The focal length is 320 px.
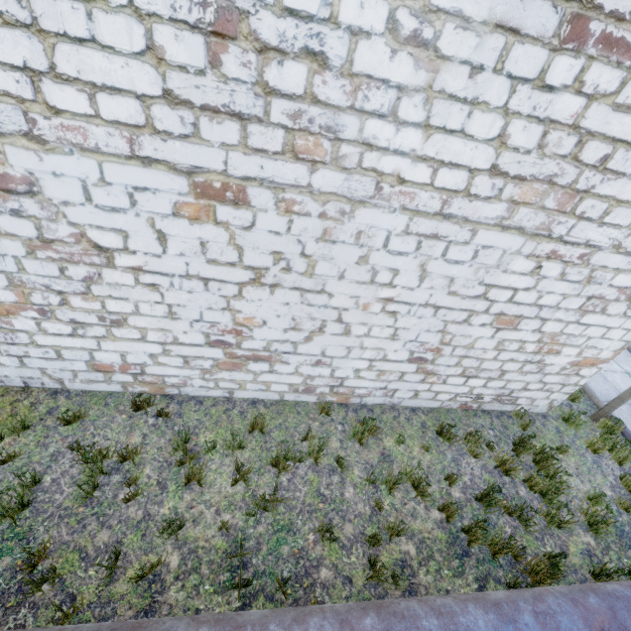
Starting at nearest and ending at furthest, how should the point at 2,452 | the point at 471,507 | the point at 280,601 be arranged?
the point at 280,601 < the point at 2,452 < the point at 471,507

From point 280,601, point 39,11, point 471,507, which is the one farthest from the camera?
point 471,507

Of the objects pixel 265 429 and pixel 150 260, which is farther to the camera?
pixel 265 429

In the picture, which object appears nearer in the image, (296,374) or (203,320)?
(203,320)

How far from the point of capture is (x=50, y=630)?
2.36 metres

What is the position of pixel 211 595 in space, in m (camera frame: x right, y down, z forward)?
(-1.15, 3.10, 3.53)

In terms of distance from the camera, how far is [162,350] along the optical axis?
458cm

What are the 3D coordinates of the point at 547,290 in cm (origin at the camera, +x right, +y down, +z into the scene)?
(324, -36, 444)

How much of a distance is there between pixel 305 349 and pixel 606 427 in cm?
673

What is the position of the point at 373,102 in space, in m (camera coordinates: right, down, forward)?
(0.51, -1.89, 2.81)

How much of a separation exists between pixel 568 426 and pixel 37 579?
8813 mm

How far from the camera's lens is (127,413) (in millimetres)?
4864

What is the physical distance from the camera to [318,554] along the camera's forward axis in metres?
4.02

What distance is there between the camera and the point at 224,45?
8.11 feet

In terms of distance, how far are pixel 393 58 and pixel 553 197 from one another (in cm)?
236

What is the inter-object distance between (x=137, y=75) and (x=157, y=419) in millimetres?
4349

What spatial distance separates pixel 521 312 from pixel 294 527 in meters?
4.39

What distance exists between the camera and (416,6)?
2.42 m

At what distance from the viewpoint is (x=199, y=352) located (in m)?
4.67

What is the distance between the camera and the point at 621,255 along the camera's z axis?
4154 mm

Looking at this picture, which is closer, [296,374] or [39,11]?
[39,11]

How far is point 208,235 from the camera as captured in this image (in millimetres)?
3491

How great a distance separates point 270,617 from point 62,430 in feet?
12.5
